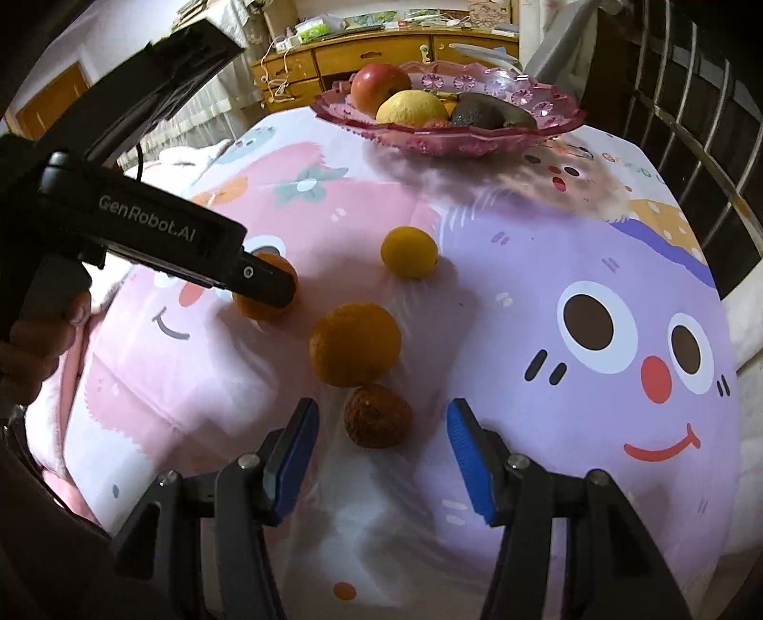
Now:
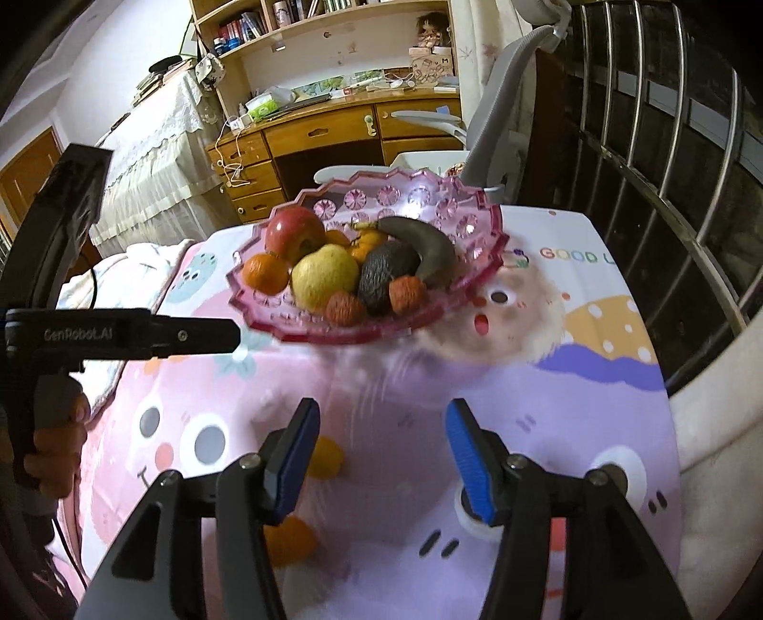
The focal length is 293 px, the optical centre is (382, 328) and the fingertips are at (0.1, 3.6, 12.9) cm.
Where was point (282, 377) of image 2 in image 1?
[358, 199]
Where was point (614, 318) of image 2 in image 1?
[670, 219]
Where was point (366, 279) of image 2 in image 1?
[458, 117]
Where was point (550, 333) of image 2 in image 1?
[619, 207]
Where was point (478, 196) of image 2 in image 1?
[553, 89]
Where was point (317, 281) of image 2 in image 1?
[414, 106]
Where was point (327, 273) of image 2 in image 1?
[423, 102]
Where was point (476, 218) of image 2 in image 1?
[551, 106]
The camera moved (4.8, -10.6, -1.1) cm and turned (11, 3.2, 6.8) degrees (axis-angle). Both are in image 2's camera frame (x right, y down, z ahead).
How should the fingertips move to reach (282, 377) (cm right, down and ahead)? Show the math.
Same point in image 1: (358, 199)
Lens distortion: too large to triangulate
Depth ~ 25.7 cm
Right of the camera ~ -9.2 cm
Down from the camera ~ 4.6 cm
Offset = (right, down, depth) - fingertips = (-9.2, 4.6, 25.7) - (0.1, 3.6, 12.9) = (-9.3, 1.0, 12.8) cm
Between the fingers? no
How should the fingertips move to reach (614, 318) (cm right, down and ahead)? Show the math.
Same point in image 1: (670, 219)
Lens distortion: too large to triangulate
Depth ~ 23.0 cm
Right of the camera ~ 23.9 cm
Down from the camera ~ -1.0 cm
Offset = (right, down, depth) - fingertips = (23.9, -1.0, 23.0) - (0.1, 3.6, 12.9) = (23.8, -4.6, 10.1) cm
Between the fingers? no
